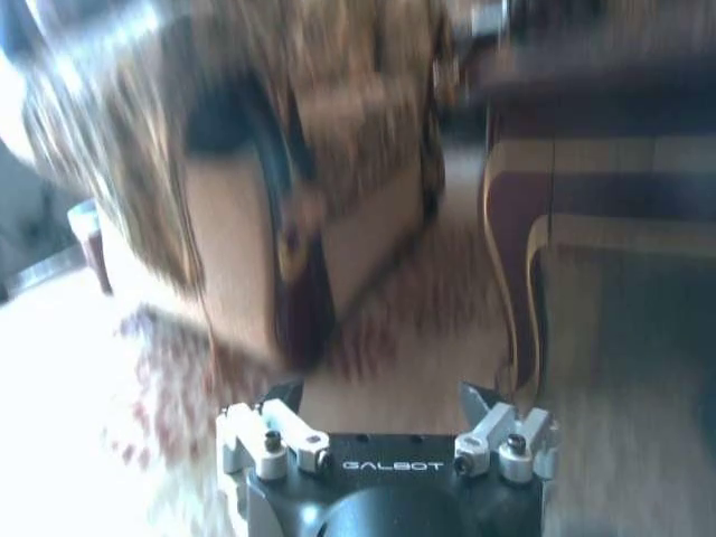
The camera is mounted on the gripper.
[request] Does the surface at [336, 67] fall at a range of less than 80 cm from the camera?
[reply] no
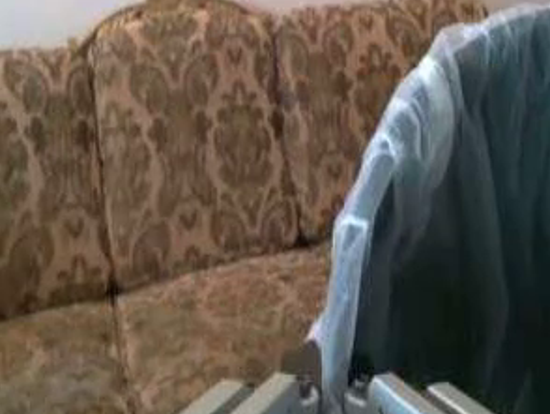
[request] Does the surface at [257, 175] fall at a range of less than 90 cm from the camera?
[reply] no
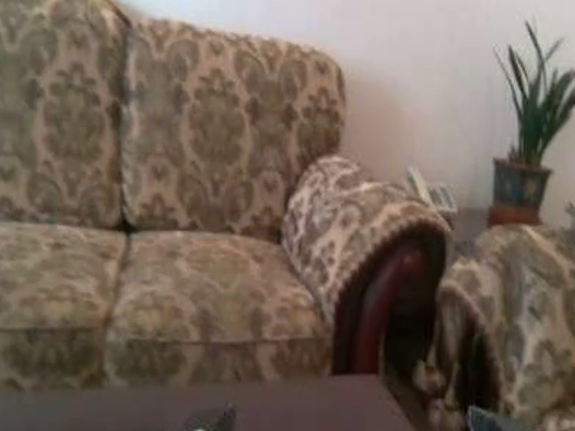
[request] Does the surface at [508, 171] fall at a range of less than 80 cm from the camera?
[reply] no
